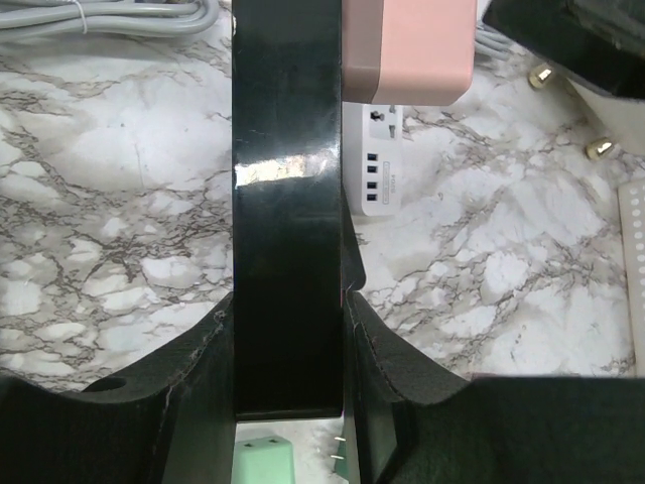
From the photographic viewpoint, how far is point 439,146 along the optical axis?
0.45 metres

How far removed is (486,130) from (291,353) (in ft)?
1.43

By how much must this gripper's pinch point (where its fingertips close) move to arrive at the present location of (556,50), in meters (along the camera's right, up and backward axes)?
(0.114, 0.106, -0.048)

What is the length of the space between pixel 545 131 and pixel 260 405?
1.756ft

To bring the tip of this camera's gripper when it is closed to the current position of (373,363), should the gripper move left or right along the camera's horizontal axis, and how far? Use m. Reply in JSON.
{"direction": "right", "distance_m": 0.019}

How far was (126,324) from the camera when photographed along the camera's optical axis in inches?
11.18

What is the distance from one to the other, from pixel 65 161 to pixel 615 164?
2.140 ft

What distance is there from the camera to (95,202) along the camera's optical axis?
288 mm

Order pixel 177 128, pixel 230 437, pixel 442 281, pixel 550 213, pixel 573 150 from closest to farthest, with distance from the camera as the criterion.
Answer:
pixel 230 437 → pixel 177 128 → pixel 442 281 → pixel 550 213 → pixel 573 150

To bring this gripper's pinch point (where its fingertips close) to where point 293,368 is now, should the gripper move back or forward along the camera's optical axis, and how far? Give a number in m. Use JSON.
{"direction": "back", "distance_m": 0.023}

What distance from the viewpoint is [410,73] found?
14.6 cm

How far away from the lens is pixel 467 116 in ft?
1.56

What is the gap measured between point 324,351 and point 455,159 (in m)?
0.37

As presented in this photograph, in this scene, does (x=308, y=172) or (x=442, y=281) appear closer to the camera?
(x=308, y=172)

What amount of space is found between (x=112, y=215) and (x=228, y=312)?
21.0 centimetres

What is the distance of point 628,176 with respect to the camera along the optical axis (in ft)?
1.99

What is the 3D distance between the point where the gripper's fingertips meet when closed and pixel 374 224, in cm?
25.1

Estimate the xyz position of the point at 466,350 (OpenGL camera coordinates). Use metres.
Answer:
(0.137, -0.103, -0.416)

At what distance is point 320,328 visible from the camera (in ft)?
0.41

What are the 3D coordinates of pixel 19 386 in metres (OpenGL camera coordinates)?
(-0.025, -0.012, -0.035)

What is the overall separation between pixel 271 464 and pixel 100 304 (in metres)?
0.15

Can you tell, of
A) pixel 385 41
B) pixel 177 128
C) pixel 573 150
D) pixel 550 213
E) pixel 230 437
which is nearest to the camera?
pixel 230 437

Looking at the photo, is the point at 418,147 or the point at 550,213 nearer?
the point at 418,147

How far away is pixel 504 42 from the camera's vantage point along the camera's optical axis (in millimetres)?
479

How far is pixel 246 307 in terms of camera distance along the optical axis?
0.12m

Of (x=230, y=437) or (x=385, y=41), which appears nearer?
(x=230, y=437)

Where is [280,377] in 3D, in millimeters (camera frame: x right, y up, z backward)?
(-12, -39, -125)
